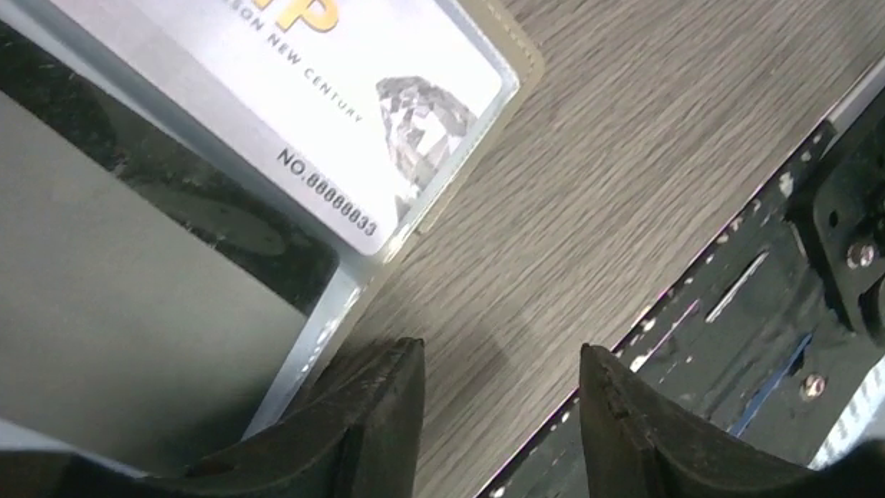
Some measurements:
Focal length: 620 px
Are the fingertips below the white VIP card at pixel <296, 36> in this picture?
yes
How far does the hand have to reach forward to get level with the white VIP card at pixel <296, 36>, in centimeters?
3.3 cm
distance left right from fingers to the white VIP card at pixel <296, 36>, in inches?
left: 1.6 in
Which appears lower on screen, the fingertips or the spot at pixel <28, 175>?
the fingertips
